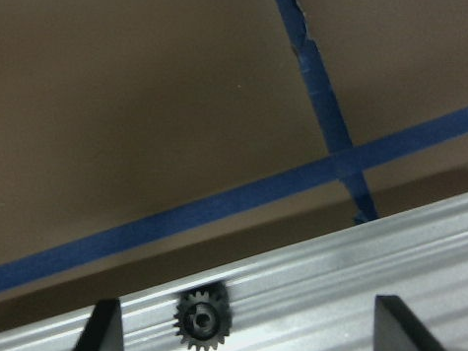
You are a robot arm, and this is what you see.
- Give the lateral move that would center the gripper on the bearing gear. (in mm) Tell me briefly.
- I'd say 15 mm to the left.
